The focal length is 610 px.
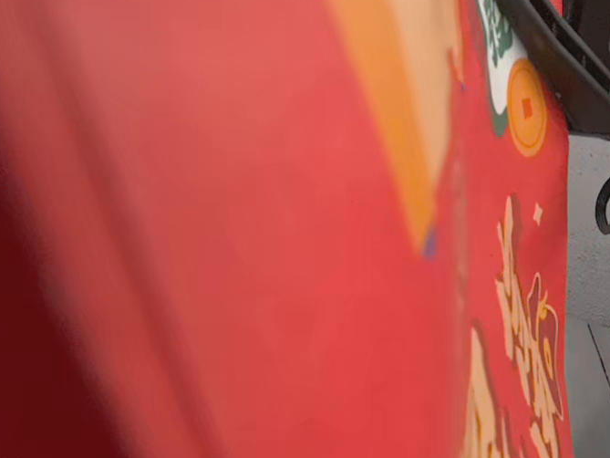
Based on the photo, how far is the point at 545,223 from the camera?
18.3 centimetres

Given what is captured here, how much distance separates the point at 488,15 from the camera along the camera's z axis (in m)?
0.156

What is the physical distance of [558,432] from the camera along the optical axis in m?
0.173

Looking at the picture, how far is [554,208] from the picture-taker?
7.57 inches

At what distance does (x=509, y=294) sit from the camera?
0.146 metres

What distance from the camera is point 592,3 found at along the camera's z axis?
19.1 cm

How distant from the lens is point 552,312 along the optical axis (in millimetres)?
185

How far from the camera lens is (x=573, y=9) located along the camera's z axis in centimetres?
19.5
